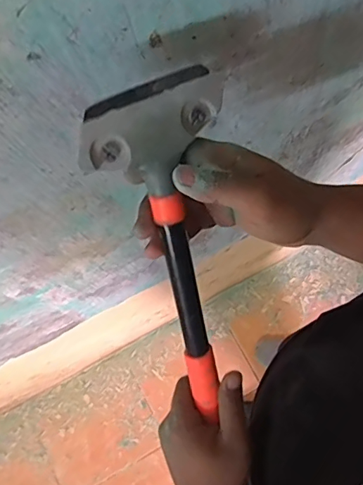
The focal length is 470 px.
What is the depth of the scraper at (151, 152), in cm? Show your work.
Edges: (205, 66), (201, 414)
True size ≈ 25.5 cm
Size in the image = sqrt((205 - 201)^2 + (414 - 66)^2) = 348 px
Distance from the camera = focal length * true size / size in the image = 470 * 25.5 / 348 = 34.4 cm
